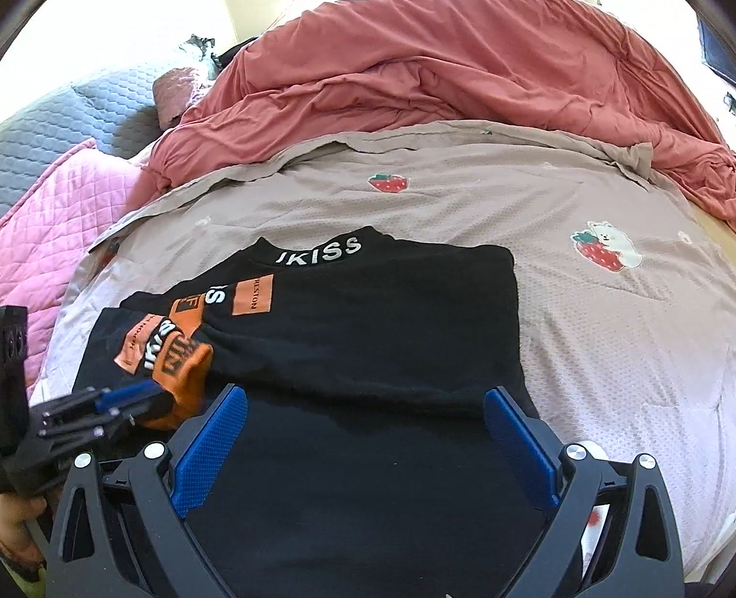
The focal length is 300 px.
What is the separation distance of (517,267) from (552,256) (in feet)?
0.157

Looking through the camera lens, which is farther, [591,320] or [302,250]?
[302,250]

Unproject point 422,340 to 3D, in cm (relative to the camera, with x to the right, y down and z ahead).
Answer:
(4.2, 3.2, 22.3)

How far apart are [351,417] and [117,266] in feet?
1.711

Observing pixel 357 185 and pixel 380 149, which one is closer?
pixel 357 185

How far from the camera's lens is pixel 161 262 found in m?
0.380

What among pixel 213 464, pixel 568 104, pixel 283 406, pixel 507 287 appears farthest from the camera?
pixel 568 104

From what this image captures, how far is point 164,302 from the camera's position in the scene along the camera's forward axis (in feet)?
0.999

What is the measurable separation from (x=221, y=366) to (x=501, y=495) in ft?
0.747

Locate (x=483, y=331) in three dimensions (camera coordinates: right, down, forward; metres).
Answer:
(0.090, 0.025, 0.217)

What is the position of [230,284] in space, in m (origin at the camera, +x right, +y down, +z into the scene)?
(-0.146, -0.016, 0.290)

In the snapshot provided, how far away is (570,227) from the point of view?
28.8 cm

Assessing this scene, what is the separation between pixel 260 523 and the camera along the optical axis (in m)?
0.141

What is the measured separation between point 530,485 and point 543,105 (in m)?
0.615

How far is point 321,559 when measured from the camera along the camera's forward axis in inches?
4.79

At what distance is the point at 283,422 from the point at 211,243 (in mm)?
298

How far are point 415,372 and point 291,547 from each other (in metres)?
0.149

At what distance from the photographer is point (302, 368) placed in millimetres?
212

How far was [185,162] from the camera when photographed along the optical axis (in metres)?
0.522

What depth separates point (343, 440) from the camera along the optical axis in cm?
18.1

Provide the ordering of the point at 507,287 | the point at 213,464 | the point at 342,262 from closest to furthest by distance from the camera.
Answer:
the point at 213,464 → the point at 507,287 → the point at 342,262

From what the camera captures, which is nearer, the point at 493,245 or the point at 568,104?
the point at 493,245

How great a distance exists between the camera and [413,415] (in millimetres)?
188
